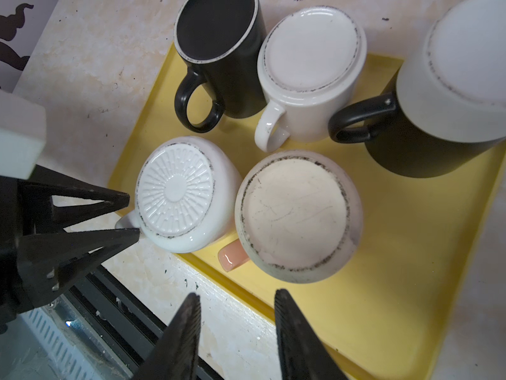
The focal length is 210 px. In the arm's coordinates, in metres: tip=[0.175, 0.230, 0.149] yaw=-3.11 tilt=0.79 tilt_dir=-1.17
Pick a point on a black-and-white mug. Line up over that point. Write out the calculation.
Black-and-white mug: at (467, 82)
Where the gripper would land: (279, 267)
Gap right in the picture ~ 0.117 m
Gap up in the picture ~ 0.097 m
Picture right, in the arm's axes = (cos(yaw), sin(yaw)) = (cos(-3.11), sin(-3.11)) = (-1.000, -0.032)
Picture up, in the arm's axes = (-sin(yaw), cos(yaw)) = (0.032, -1.000)
Move = gap right * picture right + gap up * picture up = 0.117 * (-1.000, -0.032) + 0.097 * (0.032, -1.000) = (-0.114, -0.101) m
New position = tip + move = (0.175, 0.230) + (-0.114, -0.101) = (0.061, 0.129) m
Distance to move = sqrt((-0.114)**2 + (-0.101)**2) = 0.152 m
Already lined up (within 0.02 m)? 0.152 >= 0.02, so no
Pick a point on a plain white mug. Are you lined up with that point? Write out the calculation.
Plain white mug: at (309, 49)
Where the gripper would land: (279, 267)
Gap right in the picture ~ 0.045 m
Gap up in the picture ~ 0.158 m
Picture right, in the arm's axes = (cos(yaw), sin(yaw)) = (cos(-3.11), sin(-3.11)) = (-1.000, -0.032)
Picture up, in the arm's axes = (-sin(yaw), cos(yaw)) = (0.032, -1.000)
Move = gap right * picture right + gap up * picture up = 0.045 * (-1.000, -0.032) + 0.158 * (0.032, -1.000) = (-0.040, -0.159) m
New position = tip + move = (0.175, 0.230) + (-0.040, -0.159) = (0.135, 0.071) m
Distance to move = sqrt((-0.040)**2 + (-0.159)**2) = 0.164 m
Lined up (within 0.02 m)? 0.164 >= 0.02, so no
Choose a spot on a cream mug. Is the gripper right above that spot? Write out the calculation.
Cream mug: at (296, 214)
Where the gripper would land: (279, 267)
Gap right in the picture ~ 0.026 m
Gap up in the picture ~ 0.040 m
Picture right, in the arm's axes = (cos(yaw), sin(yaw)) = (cos(-3.11), sin(-3.11)) = (-1.000, -0.032)
Picture up, in the arm's axes = (-sin(yaw), cos(yaw)) = (0.032, -1.000)
Move = gap right * picture right + gap up * picture up = 0.026 * (-1.000, -0.032) + 0.040 * (0.032, -1.000) = (-0.025, -0.041) m
New position = tip + move = (0.175, 0.230) + (-0.025, -0.041) = (0.150, 0.189) m
Distance to move = sqrt((-0.025)**2 + (-0.041)**2) = 0.048 m
Lined up (within 0.02 m)? 0.048 >= 0.02, so no
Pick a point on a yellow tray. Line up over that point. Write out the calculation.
Yellow tray: at (402, 263)
Where the gripper would land: (279, 267)
Gap right in the picture ~ 0.106 m
Gap up in the picture ~ 0.007 m
Picture right, in the arm's axes = (cos(yaw), sin(yaw)) = (cos(-3.11), sin(-3.11)) = (-1.000, -0.032)
Picture up, in the arm's axes = (-sin(yaw), cos(yaw)) = (0.032, -1.000)
Move = gap right * picture right + gap up * picture up = 0.106 * (-1.000, -0.032) + 0.007 * (0.032, -1.000) = (-0.106, -0.010) m
New position = tip + move = (0.175, 0.230) + (-0.106, -0.010) = (0.069, 0.220) m
Distance to move = sqrt((-0.106)**2 + (-0.010)**2) = 0.106 m
Already lined up (within 0.02 m)? 0.106 >= 0.02, so no
